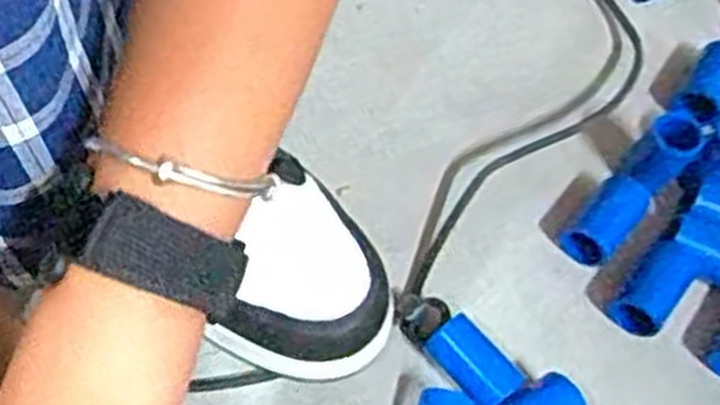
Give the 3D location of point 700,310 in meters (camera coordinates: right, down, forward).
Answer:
(0.171, 0.057, 0.513)

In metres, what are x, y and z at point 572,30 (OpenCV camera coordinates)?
(0.123, -0.100, 0.597)

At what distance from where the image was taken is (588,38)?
0.594 meters

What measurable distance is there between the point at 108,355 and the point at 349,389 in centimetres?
21.6

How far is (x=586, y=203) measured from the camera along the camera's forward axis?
522mm

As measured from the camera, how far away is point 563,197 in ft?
1.732

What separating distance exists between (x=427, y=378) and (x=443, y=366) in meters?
0.011

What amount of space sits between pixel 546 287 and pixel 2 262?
0.951 feet

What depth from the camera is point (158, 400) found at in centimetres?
25.7

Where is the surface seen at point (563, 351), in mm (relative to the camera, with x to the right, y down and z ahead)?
(100, 76, 490)

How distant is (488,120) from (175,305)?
33.7 centimetres

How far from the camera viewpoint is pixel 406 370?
0.463m

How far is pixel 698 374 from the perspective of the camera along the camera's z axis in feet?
1.637

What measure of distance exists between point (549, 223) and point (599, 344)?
0.068 m

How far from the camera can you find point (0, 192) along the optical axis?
28.0 cm

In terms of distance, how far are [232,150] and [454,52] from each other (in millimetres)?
333

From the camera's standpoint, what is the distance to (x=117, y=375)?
0.820 feet

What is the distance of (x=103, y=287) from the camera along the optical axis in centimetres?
24.5
